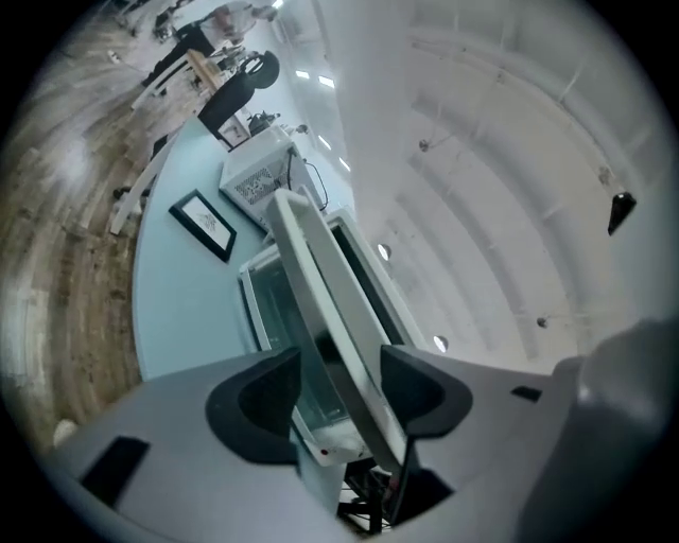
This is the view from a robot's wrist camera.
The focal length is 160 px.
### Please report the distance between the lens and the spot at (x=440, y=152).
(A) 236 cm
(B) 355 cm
A

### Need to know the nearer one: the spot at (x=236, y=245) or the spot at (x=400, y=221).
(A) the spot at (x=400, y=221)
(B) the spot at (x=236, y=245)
B

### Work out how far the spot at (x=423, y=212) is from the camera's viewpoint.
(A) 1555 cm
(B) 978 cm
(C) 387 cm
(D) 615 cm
C

